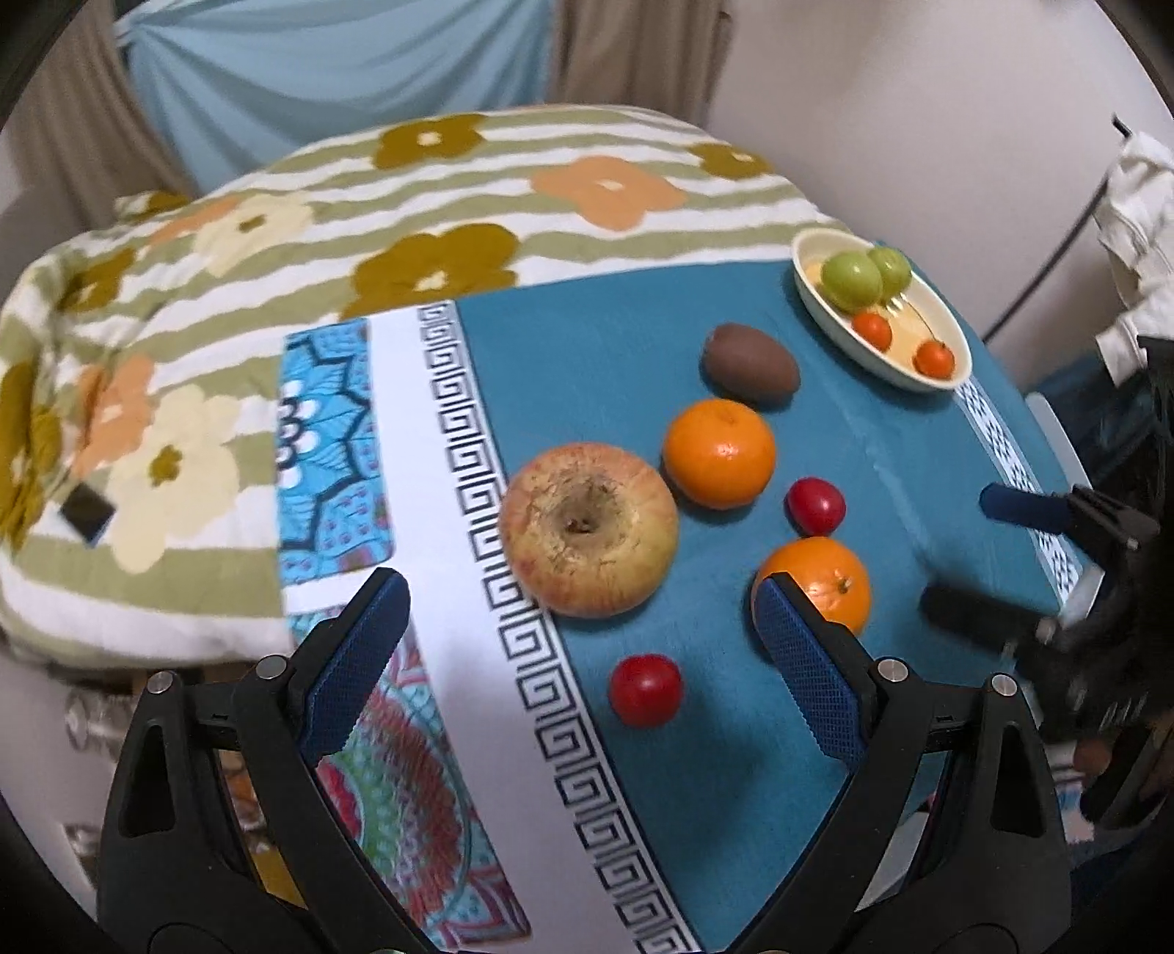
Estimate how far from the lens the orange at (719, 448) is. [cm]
about 20.5 centimetres
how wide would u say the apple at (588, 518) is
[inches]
about 2.7 inches
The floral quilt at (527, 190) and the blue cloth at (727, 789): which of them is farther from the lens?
the floral quilt
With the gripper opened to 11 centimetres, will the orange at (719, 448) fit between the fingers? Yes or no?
yes
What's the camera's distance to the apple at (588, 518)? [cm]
about 16.4 centimetres
